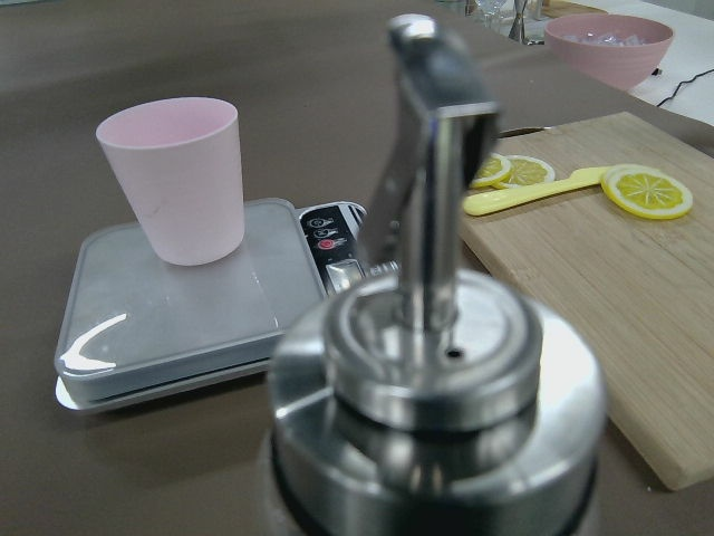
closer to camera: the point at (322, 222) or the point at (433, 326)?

point at (433, 326)

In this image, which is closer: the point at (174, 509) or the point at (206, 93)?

point at (174, 509)

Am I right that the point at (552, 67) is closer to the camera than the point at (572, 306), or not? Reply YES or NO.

NO

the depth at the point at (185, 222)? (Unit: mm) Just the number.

292

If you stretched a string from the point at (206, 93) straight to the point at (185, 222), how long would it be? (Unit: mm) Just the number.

439

